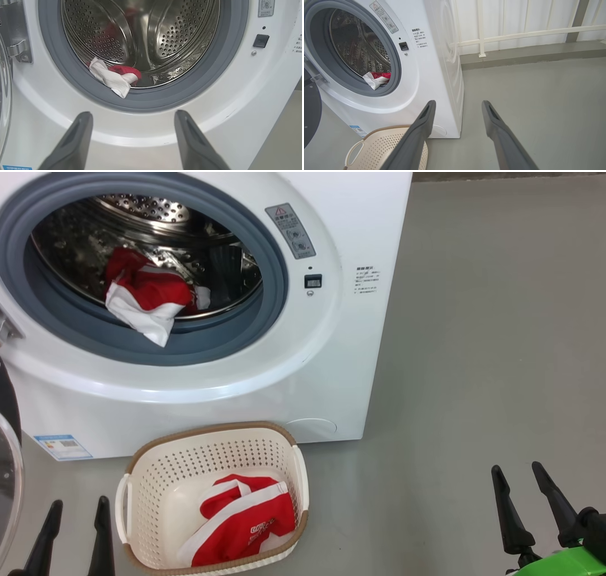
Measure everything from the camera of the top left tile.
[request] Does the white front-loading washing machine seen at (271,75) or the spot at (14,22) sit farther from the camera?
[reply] The white front-loading washing machine seen at (271,75)
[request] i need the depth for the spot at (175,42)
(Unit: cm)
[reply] 42.6 centimeters
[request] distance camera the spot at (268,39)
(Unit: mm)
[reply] 373 millimeters
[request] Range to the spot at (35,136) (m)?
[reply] 0.411 meters
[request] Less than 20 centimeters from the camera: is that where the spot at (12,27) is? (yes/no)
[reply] No
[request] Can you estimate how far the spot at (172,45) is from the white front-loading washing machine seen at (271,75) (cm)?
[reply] 18.5 centimeters
